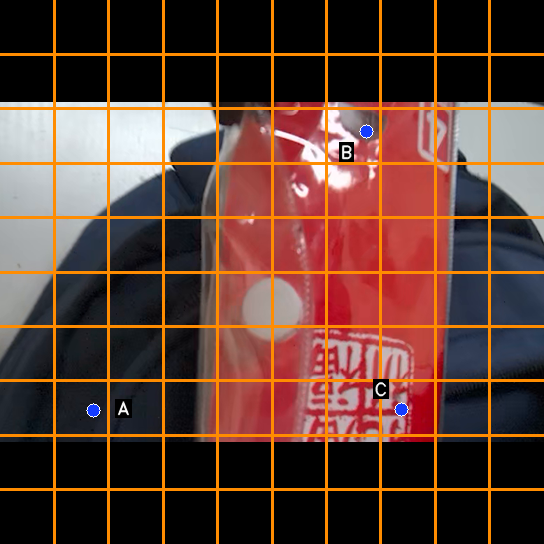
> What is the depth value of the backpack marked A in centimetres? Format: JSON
{"result_cm": 16.0}
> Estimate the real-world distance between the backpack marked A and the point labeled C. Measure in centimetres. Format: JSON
{"result_cm": 10.5}
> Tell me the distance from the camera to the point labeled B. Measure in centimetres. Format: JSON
{"result_cm": 13.7}
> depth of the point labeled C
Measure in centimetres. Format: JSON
{"result_cm": 13.5}
